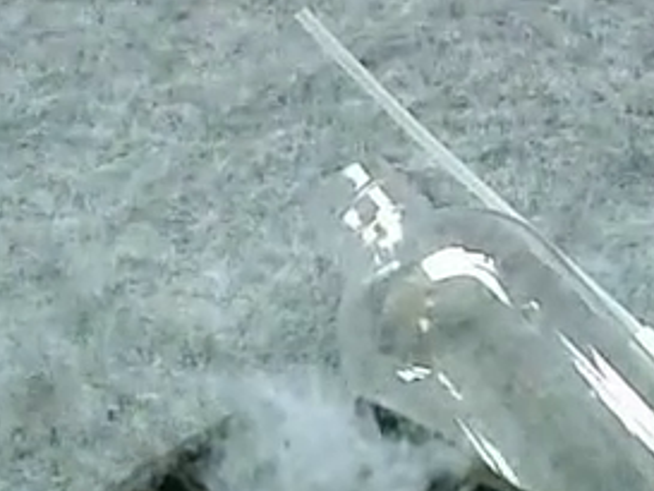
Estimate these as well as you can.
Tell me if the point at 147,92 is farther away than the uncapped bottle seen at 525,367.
Yes
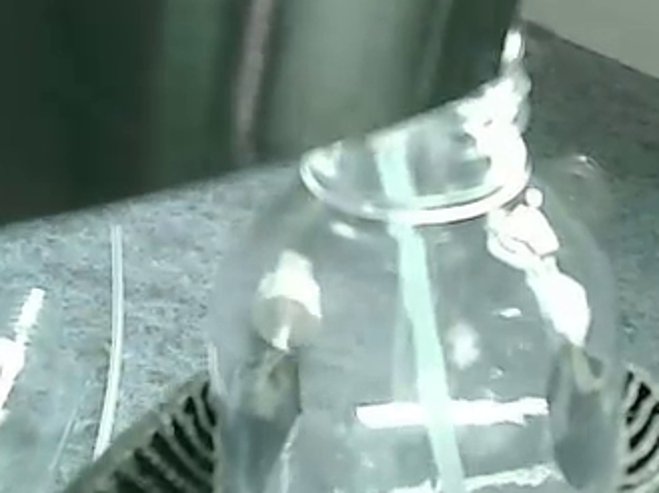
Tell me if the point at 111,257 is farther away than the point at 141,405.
Yes
